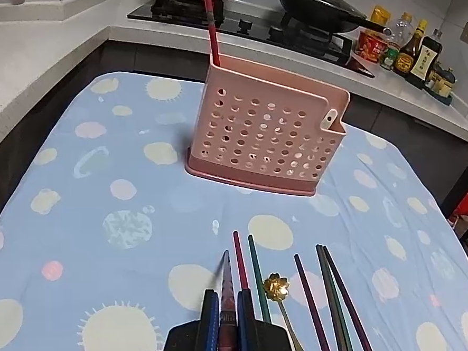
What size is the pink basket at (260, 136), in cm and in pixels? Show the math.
Physical size ~ 15.8 cm
Edges: (256, 188), (283, 70)
Size in the image = sqrt((283 - 256)**2 + (188 - 70)**2) = 121 px
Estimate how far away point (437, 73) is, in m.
1.051
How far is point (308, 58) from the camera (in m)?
0.820
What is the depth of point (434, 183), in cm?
107.2
